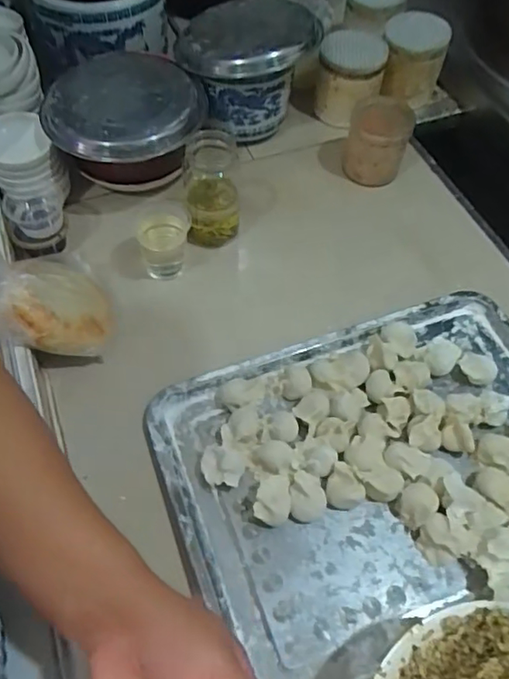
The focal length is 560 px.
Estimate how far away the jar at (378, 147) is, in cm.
80.0
